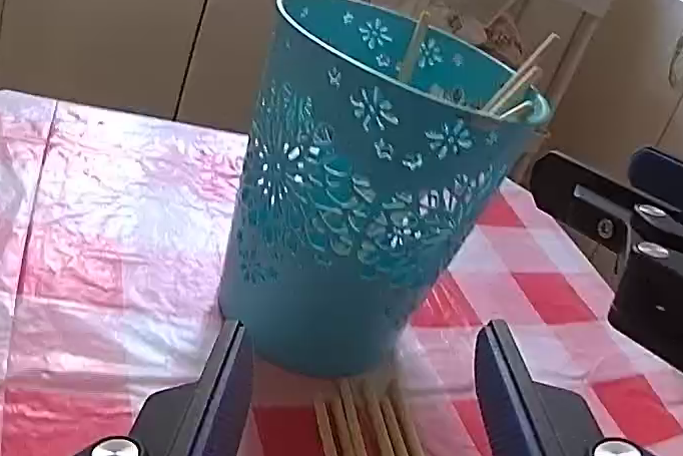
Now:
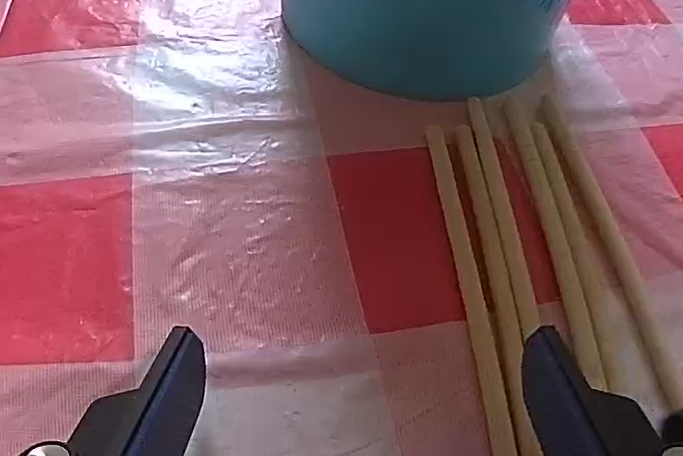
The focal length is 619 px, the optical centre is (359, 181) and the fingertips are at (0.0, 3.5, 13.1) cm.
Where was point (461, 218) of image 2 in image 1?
[334, 451]
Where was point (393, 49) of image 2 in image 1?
[298, 345]
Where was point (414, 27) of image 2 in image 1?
[314, 334]
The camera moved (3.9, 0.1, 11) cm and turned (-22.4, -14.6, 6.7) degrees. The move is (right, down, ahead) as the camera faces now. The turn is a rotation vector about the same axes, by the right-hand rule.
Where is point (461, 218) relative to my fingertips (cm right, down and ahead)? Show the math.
In image 1: (334, 451)
Lens distortion: large, but it mostly cancels out here
Without the rotation = (334, 451) rotated by (22.4, 14.6, -6.7) degrees = (507, 188)
Shift in x = 507 − 461 = 46 px
Pixels from centre = 507 − 359 = 148 px
Depth = (focal length × move right − pixels from centre × move ahead) / shift = (619 × 3.9 − 148 × 11) / 46 = (2414.1 − 1628) / 46 = 786.1 / 46 = 17.1 cm
Right of the camera = (x − centre x) × depth / focal length = (461 − 359) × 17.1 / 619 = 2.8 cm
Down from the camera = (y − centre y) × depth / focal length = (218 − 181) × 17.1 / 619 = 1.0 cm
From the fingertips = (right, down, depth) − fingertips = (2.8, 1.0, 17.1) − (0.0, 3.5, 13.1) = (2.8, -2.5, 4.0) cm
Between the fingers? no
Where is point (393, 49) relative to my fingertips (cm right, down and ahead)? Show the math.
In image 1: (298, 345)
Lens distortion: small
Without the rotation = (298, 345) rotated by (22.4, 14.6, -6.7) degrees = (463, 95)
Shift in x = 463 − 393 = 70 px
Pixels from centre = 463 − 359 = 104 px
Depth = (focal length × move right − pixels from centre × move ahead) / shift = (619 × 3.9 − 104 × 11) / 70 = (2414.1 − 1144) / 70 = 1270.1 / 70 = 18.1 cm
Right of the camera = (x − centre x) × depth / focal length = (393 − 359) × 18.1 / 619 = 1.0 cm
Down from the camera = (y − centre y) × depth / focal length = (49 − 181) × 18.1 / 619 = -3.9 cm
From the fingertips = (right, down, depth) − fingertips = (1.0, -3.9, 18.1) − (0.0, 3.5, 13.1) = (1.0, -7.4, 5.0) cm
Between the fingers? no
